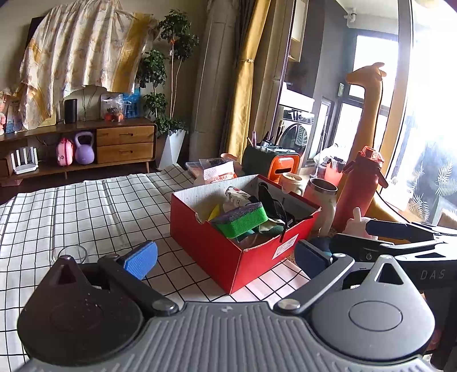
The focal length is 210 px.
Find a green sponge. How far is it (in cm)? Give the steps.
Position in the image: (240, 220)
Endpoints: (219, 230), (264, 209)
Size in pixels = sqrt((264 - 219)^2 + (230 - 209)^2) = 50 px
Actual size ≈ 7.1 cm
Depth = focal length * actual size / size in pixels = 210 * 7.1 / 50 = 29.8 cm
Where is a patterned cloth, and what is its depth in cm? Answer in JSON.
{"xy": [111, 215], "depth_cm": 47.2}
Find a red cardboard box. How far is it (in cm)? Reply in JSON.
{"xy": [232, 266], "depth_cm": 31.0}
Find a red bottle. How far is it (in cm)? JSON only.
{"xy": [365, 174], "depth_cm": 49.1}
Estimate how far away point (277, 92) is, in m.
1.64
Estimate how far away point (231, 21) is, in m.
1.41
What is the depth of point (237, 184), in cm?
54.2
